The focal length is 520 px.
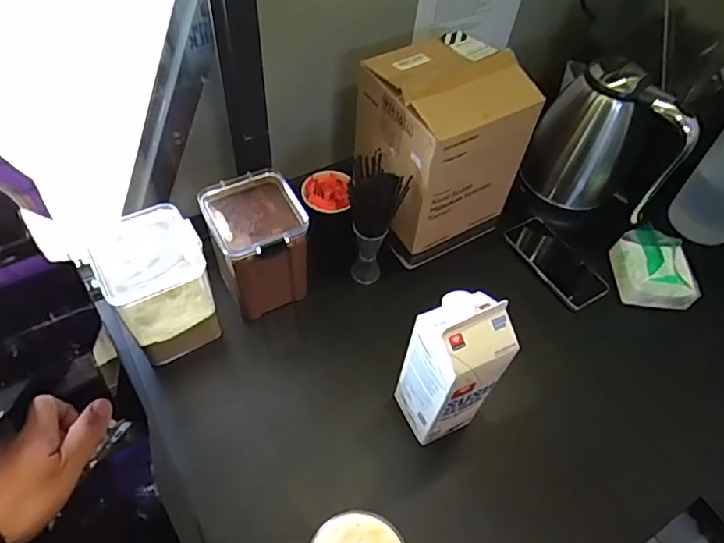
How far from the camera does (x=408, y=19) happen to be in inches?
28.65

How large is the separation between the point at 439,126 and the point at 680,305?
0.46 m

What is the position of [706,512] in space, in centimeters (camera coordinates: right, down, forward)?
(41.5, 29.0, 62.5)

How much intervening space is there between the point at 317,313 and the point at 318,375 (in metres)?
0.09

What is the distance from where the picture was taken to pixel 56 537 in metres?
0.45

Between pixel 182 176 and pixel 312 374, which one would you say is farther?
pixel 182 176

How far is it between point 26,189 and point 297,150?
38.5 centimetres

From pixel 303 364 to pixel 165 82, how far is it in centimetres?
38.4

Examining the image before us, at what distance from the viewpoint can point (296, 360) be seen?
69.8cm

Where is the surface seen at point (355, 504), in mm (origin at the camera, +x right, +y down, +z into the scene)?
(-8, 266, 592)

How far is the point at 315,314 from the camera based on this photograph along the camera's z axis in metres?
0.72

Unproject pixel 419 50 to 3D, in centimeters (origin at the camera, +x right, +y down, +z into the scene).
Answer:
(7.4, -28.5, 66.8)

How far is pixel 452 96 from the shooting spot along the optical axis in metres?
0.60

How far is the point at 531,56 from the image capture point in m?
0.92

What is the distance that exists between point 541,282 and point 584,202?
15.4 cm

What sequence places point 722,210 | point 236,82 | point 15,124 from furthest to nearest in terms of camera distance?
point 15,124 > point 722,210 > point 236,82

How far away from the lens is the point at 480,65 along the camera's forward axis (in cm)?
62.8

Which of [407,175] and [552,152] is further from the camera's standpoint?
[552,152]

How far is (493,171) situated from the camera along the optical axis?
0.68 m

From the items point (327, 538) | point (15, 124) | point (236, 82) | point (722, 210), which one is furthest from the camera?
point (15, 124)

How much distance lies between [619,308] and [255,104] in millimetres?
583

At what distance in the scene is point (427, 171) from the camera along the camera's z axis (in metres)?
0.61

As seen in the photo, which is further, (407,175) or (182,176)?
(182,176)
